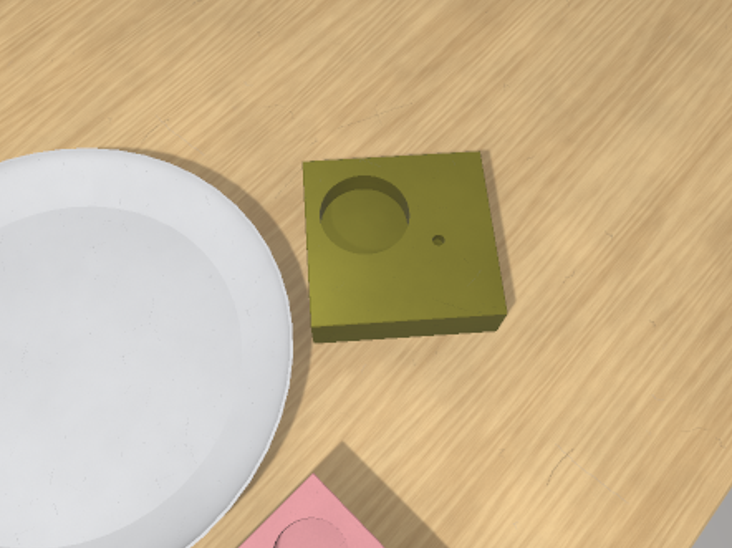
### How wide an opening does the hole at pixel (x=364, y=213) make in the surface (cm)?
4.9

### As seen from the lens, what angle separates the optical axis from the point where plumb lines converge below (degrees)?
25

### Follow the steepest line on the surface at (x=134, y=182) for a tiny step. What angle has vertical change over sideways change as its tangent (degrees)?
26

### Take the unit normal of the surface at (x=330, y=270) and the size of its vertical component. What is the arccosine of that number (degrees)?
0

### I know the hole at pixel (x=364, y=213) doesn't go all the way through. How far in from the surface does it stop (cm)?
1.4

